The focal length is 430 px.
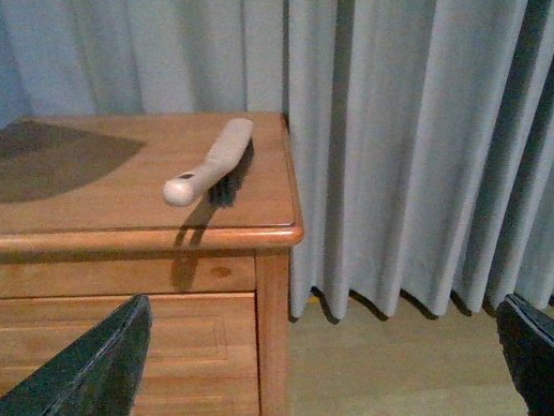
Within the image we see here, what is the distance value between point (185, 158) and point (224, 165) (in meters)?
0.195

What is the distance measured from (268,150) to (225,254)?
0.221m

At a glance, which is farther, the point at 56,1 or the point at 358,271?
the point at 358,271

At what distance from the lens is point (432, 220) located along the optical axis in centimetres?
96.6

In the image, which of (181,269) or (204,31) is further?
(204,31)

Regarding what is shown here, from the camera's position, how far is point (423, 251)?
1019mm

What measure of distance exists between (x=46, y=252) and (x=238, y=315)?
23.7 centimetres

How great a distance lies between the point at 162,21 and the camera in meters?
0.749

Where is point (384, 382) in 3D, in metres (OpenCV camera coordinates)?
(0.236, 0.383, 0.922)

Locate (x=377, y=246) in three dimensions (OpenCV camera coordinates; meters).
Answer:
(0.240, 0.091, 1.011)

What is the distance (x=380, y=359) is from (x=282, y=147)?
23.09 inches

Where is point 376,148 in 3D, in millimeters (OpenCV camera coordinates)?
(205, -122, 873)

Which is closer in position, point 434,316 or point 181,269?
point 181,269

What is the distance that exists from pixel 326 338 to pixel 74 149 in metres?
0.700

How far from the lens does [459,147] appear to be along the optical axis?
0.872 m

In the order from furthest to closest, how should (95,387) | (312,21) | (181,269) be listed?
(312,21)
(181,269)
(95,387)

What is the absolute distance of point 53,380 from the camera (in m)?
0.072

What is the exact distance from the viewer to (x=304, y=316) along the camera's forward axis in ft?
3.601

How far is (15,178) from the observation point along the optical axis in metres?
0.588

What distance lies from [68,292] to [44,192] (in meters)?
0.135

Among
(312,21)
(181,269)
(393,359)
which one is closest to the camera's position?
(181,269)

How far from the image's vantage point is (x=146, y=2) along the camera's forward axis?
73.0 centimetres

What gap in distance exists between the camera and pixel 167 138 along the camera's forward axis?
706 millimetres
